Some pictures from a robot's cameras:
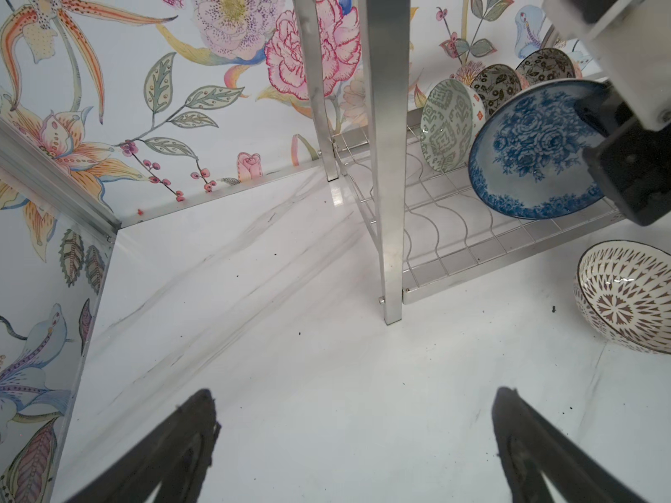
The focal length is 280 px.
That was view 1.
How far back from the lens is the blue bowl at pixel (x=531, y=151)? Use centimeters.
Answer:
25.4
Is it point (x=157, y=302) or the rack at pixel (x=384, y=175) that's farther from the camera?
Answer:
point (x=157, y=302)
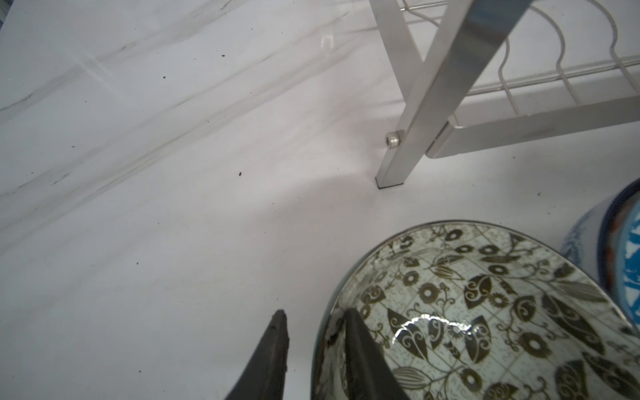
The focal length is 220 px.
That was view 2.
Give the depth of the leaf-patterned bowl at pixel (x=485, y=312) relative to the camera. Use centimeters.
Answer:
11.2
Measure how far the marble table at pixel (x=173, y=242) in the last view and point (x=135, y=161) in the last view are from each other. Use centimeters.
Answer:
8.1
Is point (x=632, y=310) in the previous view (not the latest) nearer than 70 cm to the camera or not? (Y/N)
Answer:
Y
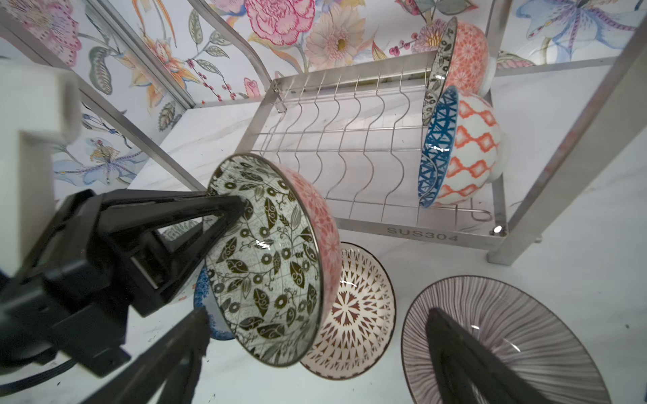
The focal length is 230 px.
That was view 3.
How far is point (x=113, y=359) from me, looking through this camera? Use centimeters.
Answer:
11.9
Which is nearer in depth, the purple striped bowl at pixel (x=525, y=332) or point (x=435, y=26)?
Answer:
purple striped bowl at pixel (x=525, y=332)
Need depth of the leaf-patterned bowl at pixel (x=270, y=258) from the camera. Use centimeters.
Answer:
18.7
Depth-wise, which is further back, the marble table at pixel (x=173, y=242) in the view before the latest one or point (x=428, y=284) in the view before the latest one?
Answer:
marble table at pixel (x=173, y=242) in the view before the latest one
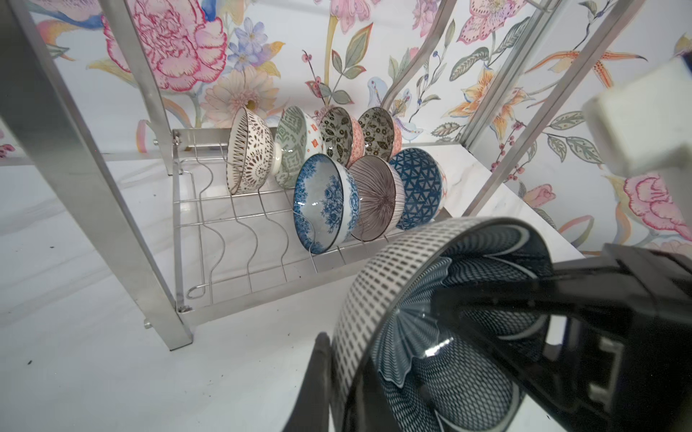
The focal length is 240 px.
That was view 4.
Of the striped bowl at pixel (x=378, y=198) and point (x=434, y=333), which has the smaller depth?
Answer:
point (x=434, y=333)
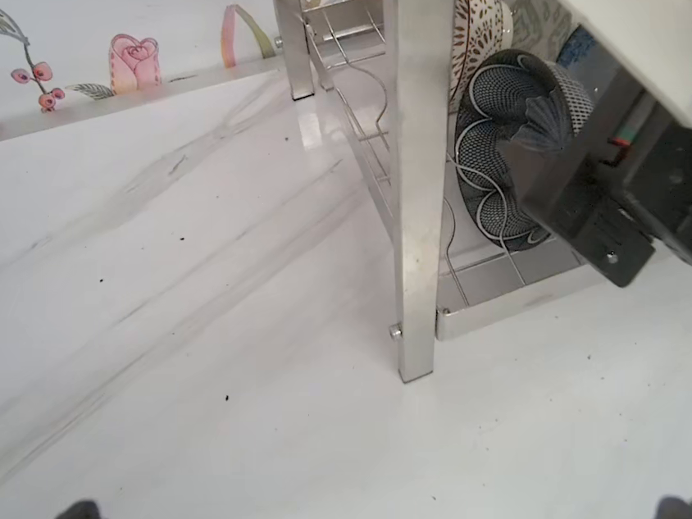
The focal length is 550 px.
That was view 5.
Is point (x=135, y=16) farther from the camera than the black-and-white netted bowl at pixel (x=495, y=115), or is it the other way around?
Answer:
point (x=135, y=16)
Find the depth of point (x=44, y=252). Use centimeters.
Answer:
42.9
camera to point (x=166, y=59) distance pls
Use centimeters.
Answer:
53.5
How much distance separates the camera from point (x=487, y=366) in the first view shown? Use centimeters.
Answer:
30.0
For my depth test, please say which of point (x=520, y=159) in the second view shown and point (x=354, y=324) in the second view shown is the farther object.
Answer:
point (x=520, y=159) in the second view shown
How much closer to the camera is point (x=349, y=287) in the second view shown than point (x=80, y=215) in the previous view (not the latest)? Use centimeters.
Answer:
3.7
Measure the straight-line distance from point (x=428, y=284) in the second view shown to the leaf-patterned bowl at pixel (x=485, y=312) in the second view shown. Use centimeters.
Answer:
2.8
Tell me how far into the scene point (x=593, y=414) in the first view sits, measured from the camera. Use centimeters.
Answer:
26.2
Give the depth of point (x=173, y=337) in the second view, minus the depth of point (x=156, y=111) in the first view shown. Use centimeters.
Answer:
-29.8
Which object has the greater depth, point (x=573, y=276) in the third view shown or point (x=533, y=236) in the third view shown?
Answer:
point (x=573, y=276) in the third view shown
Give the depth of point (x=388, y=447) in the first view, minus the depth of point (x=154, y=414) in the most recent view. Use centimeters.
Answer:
-7.2
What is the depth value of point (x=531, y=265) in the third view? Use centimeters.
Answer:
22.9
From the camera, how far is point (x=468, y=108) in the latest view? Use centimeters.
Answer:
36.5
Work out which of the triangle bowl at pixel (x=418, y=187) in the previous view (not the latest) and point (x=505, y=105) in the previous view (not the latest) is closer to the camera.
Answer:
triangle bowl at pixel (x=418, y=187) in the previous view (not the latest)
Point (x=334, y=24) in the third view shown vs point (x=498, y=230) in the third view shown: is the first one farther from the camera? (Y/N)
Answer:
Y
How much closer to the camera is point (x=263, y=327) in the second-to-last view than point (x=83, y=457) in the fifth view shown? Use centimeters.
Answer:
6.8
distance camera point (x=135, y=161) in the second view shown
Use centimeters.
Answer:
19.4
